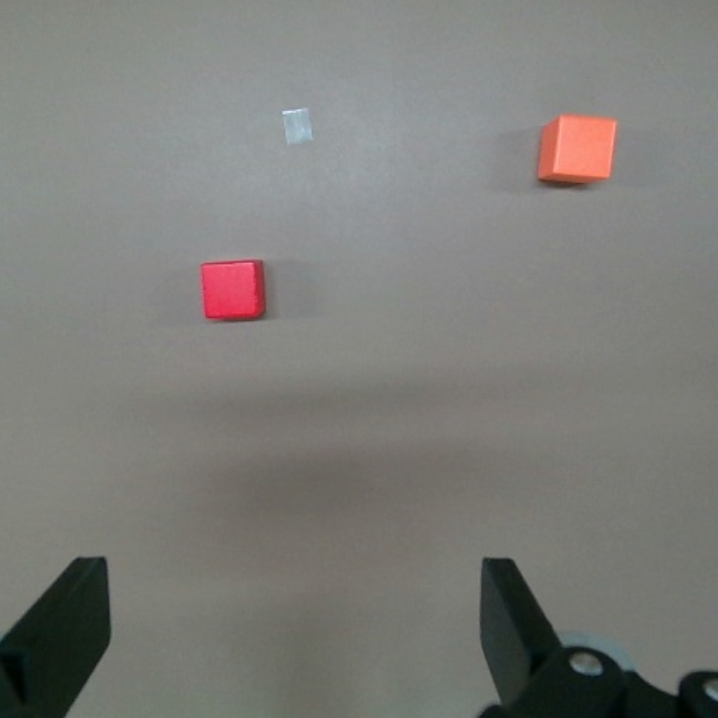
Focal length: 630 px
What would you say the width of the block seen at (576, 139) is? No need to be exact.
0.06 metres
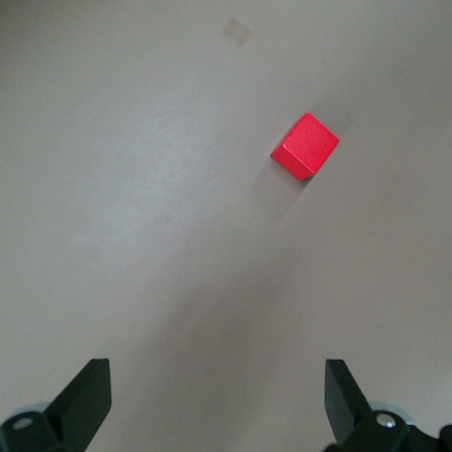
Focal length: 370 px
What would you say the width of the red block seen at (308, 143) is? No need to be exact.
0.06 metres
